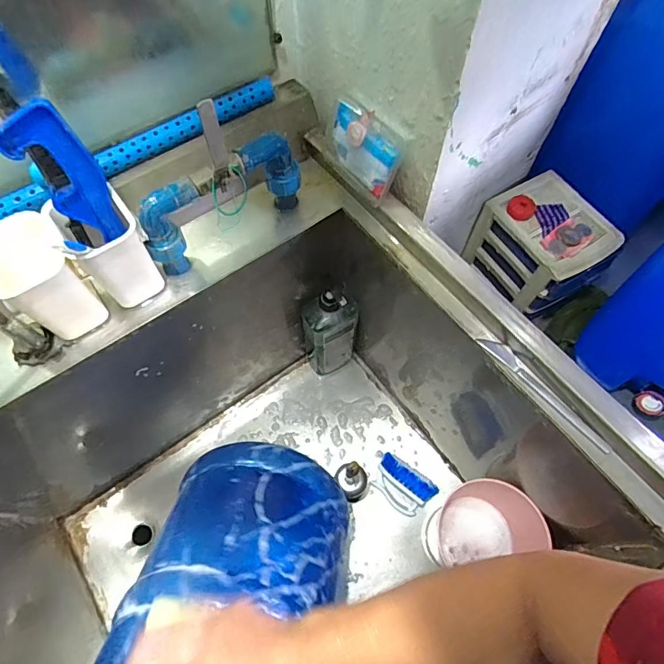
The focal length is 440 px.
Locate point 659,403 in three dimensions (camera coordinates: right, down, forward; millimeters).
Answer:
(468, 102, 628)

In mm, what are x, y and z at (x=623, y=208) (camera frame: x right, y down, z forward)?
(525, -222, 792)

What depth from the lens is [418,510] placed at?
769mm

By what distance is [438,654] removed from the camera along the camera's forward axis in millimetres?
338

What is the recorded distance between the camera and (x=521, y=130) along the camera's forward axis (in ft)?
1.89

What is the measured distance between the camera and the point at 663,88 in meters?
0.61

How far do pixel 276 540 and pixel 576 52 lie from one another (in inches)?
26.25

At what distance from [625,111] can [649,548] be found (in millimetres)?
602

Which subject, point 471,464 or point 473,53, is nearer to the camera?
point 473,53

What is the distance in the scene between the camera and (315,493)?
59.0 centimetres

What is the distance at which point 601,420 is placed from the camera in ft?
1.43

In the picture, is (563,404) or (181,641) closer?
(181,641)

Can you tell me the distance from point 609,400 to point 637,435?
0.128 ft

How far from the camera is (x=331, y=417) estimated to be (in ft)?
2.79

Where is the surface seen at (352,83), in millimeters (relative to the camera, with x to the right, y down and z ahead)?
(25, -299, 529)

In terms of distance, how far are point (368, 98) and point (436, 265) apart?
0.21 m

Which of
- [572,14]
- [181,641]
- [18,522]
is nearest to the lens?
[181,641]

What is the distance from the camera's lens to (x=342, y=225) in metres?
0.64

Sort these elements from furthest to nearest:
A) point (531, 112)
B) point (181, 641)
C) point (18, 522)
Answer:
1. point (18, 522)
2. point (531, 112)
3. point (181, 641)

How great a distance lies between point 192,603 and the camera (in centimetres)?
42.8

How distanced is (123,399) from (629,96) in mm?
988

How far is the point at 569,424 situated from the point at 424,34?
1.337 ft

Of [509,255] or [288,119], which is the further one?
[509,255]
